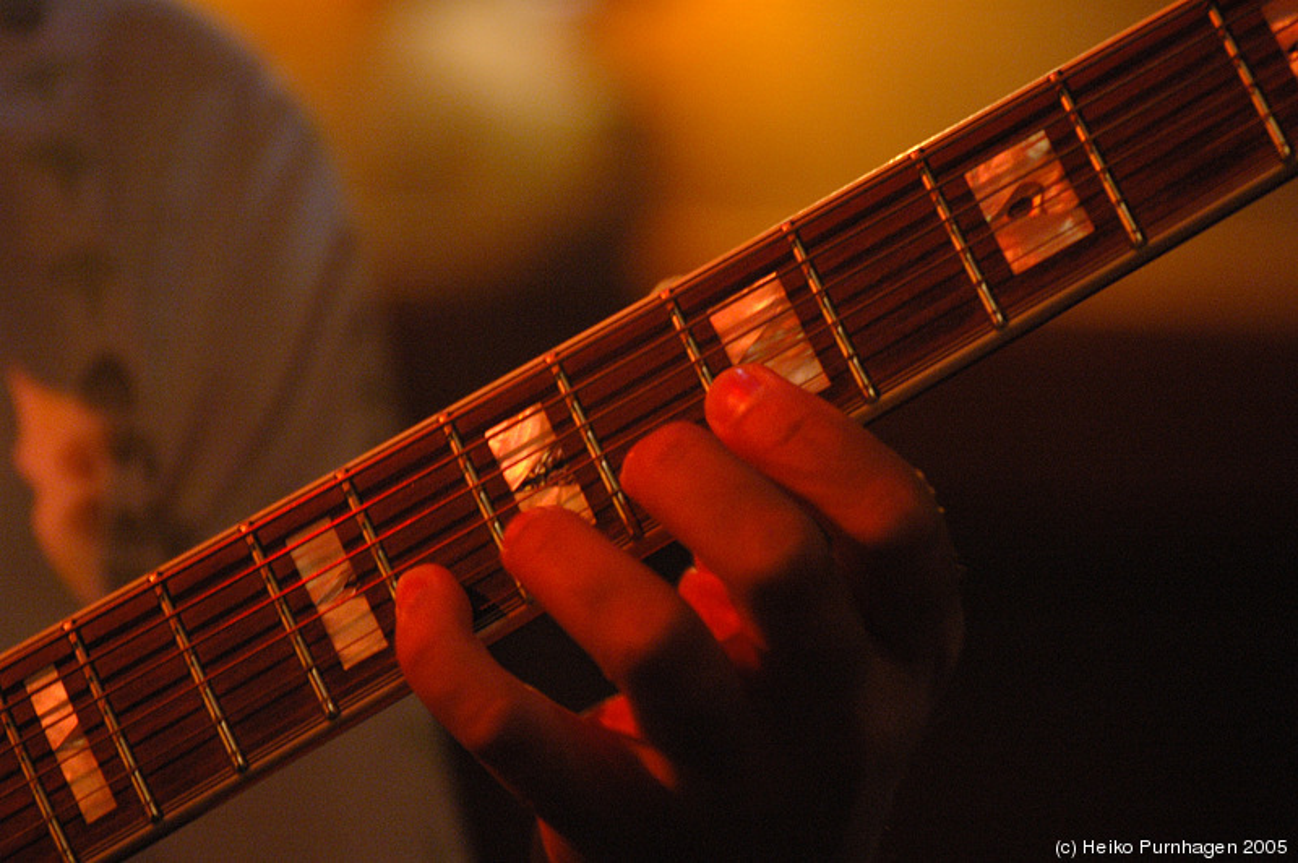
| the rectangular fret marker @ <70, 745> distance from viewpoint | 0.213 metres |
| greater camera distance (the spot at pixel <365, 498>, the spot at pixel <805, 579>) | The spot at pixel <365, 498> |
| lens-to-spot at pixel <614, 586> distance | 0.174 metres |
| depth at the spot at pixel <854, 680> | 0.182 metres |
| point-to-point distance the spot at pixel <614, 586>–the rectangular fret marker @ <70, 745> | 0.145 metres |
